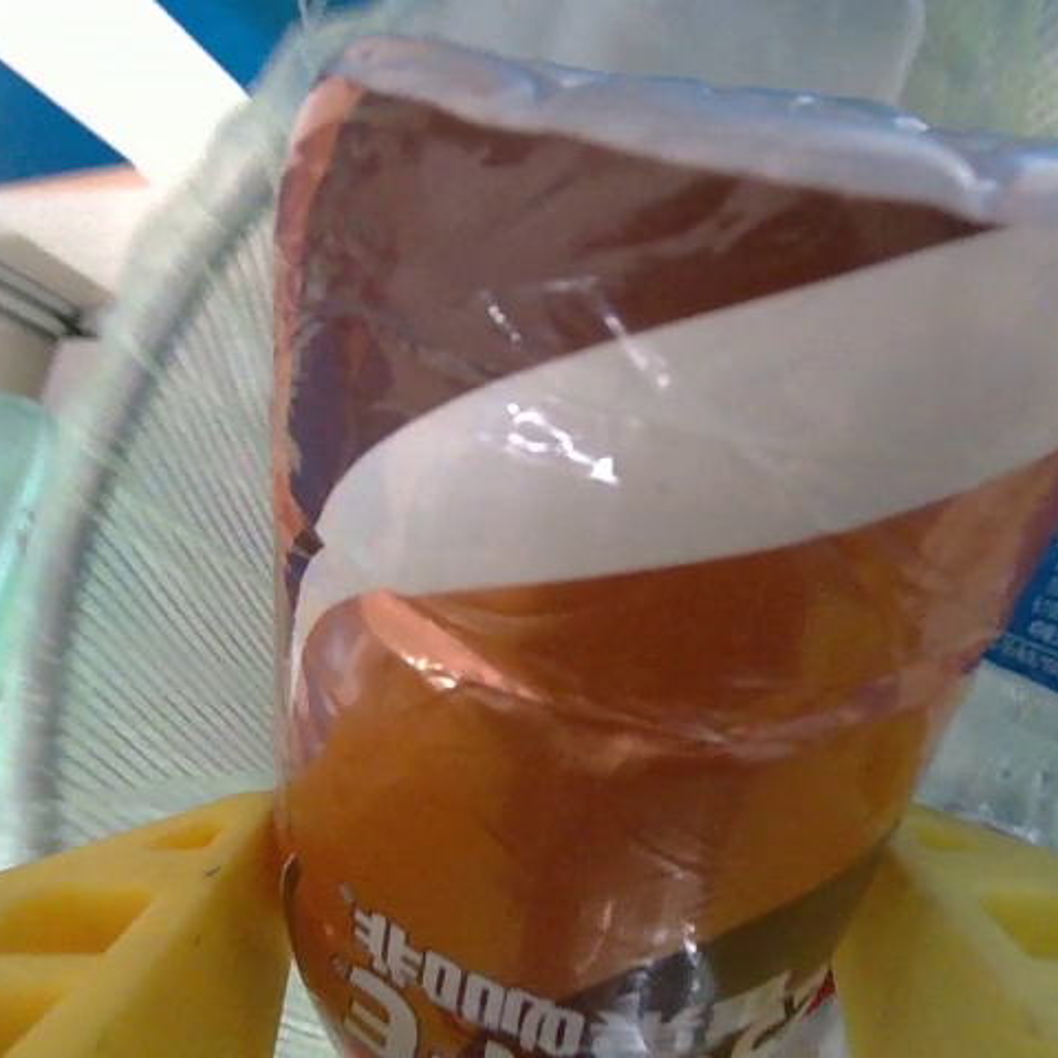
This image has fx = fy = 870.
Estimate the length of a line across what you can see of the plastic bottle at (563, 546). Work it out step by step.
Actual span ~ 5.6 cm
Opposite edges: (281, 546), (1043, 546)
Apparent span = 1043 - 281 = 762 px
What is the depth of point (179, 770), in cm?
19.2
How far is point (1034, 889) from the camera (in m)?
0.071
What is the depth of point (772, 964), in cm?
6.9
